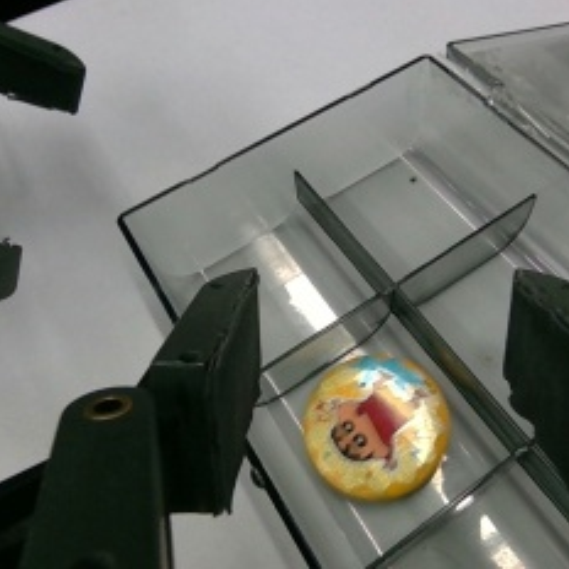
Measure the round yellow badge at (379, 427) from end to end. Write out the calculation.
Real size ≈ 4.3 cm
Endpoints: (305, 427), (447, 427)
Size in the image = 447 - 305 = 142 px
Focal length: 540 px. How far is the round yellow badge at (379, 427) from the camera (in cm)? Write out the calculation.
Distance = focal length × real size / size in the image = 540 × 4.3 / 142 = 16.4 cm
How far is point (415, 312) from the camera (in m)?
0.159
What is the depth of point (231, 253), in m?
0.205
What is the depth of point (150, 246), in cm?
17.2
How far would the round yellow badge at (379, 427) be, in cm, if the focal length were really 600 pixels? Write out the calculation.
Distance = focal length × real size / size in the image = 600 × 4.3 / 142 = 18.2 cm
